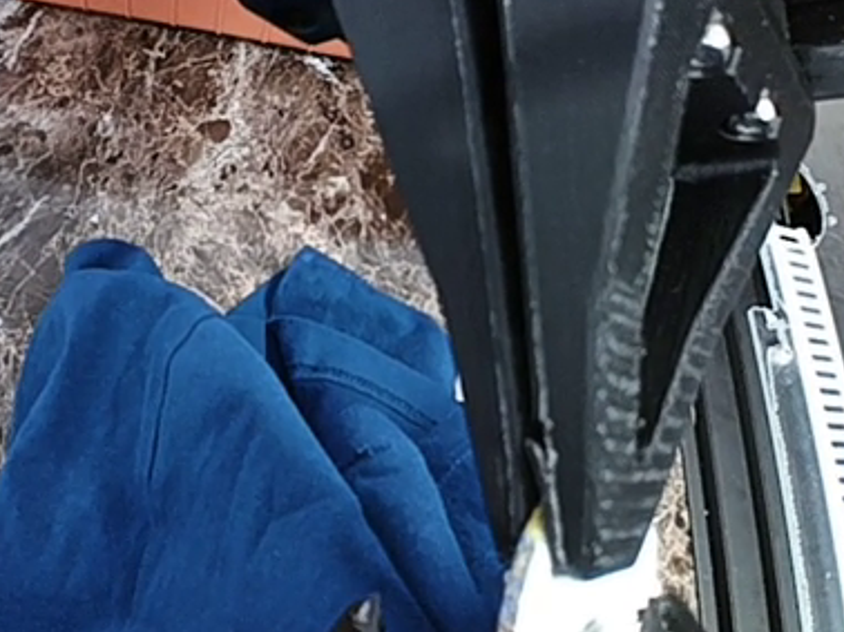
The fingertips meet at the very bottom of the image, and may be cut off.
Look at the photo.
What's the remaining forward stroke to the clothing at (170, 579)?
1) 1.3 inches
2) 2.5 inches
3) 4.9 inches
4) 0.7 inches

2)

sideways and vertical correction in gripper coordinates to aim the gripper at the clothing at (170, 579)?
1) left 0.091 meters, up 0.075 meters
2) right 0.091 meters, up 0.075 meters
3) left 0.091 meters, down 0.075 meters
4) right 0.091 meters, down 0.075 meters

3)

